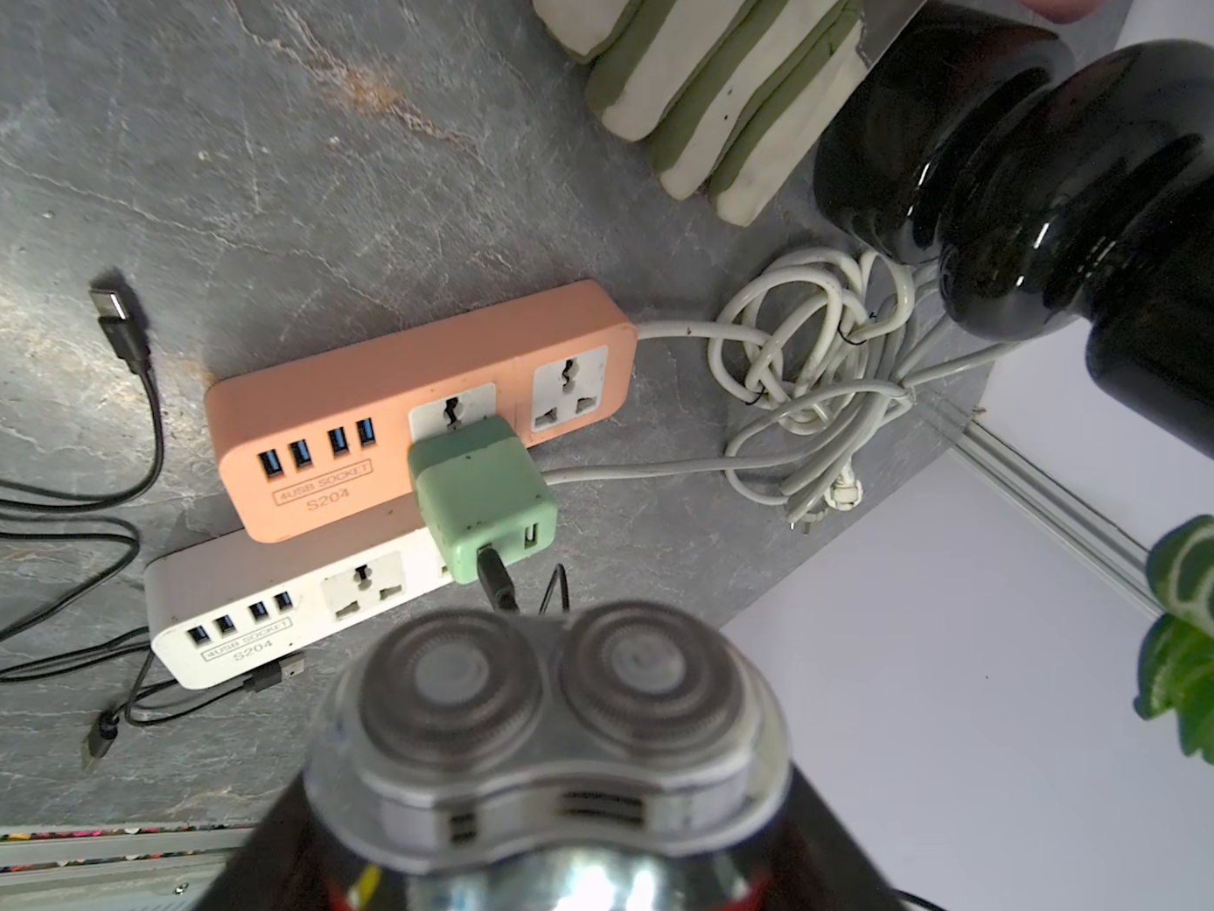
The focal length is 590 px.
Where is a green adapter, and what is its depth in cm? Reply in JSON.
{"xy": [484, 498], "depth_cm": 19.8}
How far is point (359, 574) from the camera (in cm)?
25.3
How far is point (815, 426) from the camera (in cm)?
38.7
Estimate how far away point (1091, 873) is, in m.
0.550
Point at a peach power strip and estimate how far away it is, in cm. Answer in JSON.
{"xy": [316, 425], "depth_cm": 18.8}
